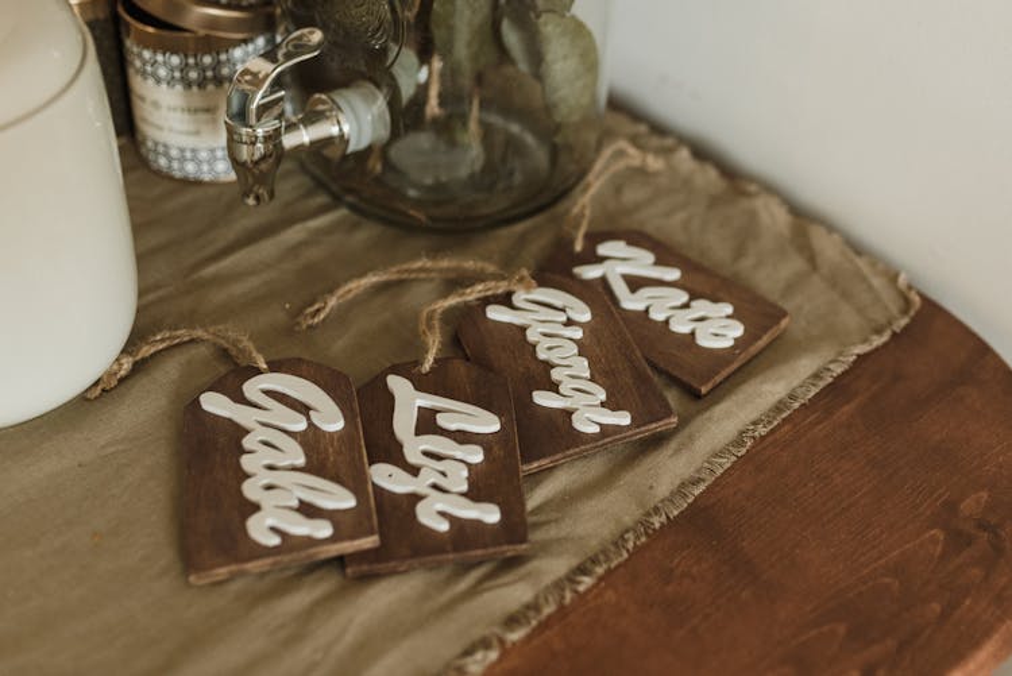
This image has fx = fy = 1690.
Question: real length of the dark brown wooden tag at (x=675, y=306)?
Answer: Around 9.7 cm

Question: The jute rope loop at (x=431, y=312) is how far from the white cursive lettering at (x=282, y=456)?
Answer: Around 11.3 cm

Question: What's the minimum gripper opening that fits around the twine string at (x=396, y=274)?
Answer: Around 0.6 cm

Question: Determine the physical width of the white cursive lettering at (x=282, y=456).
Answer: Around 4.3 cm

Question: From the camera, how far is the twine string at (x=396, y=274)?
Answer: Around 76.2 cm

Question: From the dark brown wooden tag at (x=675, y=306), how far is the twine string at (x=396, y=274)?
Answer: Around 12.6 cm

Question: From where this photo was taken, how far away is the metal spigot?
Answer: Around 73.0 cm

